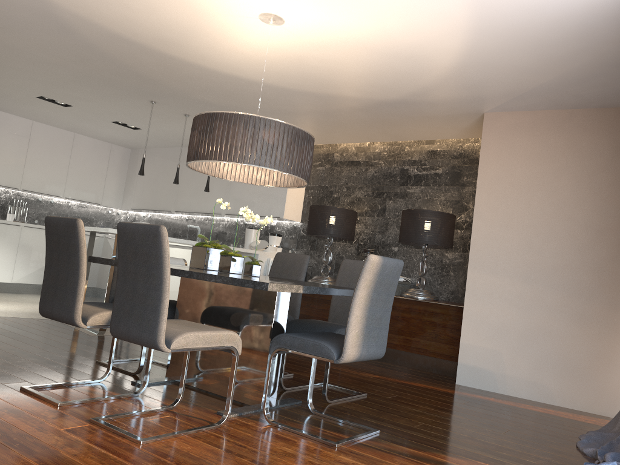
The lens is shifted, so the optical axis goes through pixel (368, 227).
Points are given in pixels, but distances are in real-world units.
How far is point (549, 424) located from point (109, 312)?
114 inches

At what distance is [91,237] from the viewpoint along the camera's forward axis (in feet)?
18.0

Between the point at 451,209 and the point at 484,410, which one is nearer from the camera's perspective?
the point at 484,410

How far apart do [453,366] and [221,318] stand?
257 centimetres

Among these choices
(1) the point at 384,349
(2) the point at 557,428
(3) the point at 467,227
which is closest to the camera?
(1) the point at 384,349

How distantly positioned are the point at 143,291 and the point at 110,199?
7178mm

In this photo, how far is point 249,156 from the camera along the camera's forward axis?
315 cm

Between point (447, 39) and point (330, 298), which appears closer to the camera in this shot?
point (447, 39)

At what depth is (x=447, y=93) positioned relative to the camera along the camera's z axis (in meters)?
4.61

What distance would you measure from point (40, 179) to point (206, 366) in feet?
20.1

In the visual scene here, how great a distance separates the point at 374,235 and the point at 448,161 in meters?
1.28

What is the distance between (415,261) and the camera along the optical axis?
6233mm

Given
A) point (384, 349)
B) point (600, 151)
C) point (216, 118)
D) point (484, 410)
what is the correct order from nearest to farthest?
1. point (384, 349)
2. point (216, 118)
3. point (484, 410)
4. point (600, 151)

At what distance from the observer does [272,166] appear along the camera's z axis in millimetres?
3196

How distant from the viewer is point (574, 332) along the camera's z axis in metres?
4.35

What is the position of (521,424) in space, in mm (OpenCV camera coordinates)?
(1014, 1316, 3548)

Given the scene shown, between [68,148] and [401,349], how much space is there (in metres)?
6.21

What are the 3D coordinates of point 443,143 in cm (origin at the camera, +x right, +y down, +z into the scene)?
(88, -99, 626)

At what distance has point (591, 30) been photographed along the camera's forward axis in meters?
3.25

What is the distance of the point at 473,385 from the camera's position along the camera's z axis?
4.68m

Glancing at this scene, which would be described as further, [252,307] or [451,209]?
[451,209]

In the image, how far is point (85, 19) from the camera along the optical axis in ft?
13.2

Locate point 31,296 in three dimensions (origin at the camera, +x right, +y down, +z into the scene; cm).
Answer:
(-465, 96, 735)
